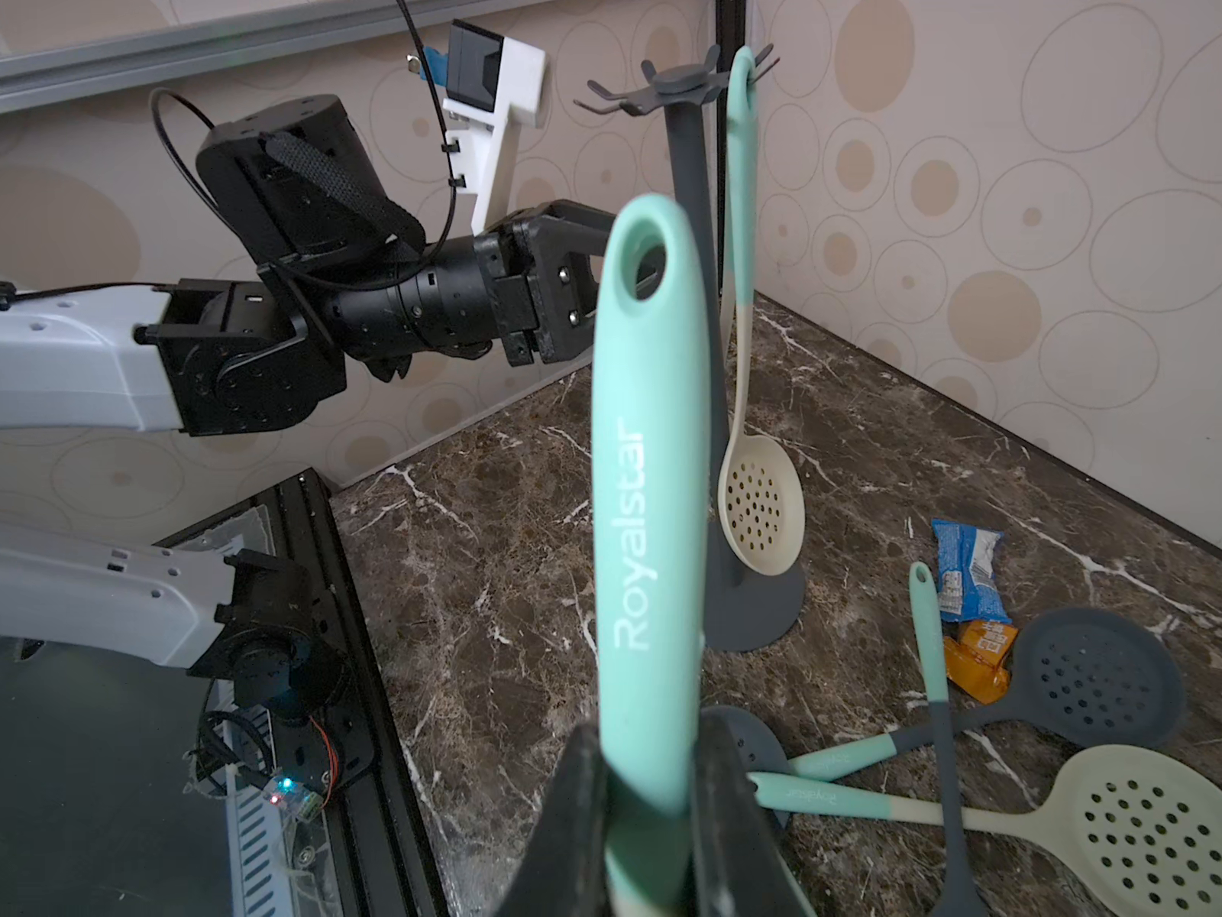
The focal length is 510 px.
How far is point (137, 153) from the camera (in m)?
0.46
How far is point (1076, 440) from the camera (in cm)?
59.2
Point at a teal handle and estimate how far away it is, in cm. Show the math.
Position in the image: (649, 380)
Edges: (594, 552), (705, 552)
Apparent size = 705 - 594 = 111 px
Physical size ≈ 1.9 cm
Distance = focal length · physical size / apparent size = 510 · 1.9 / 111 = 8.7 cm
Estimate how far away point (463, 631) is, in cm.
51.4
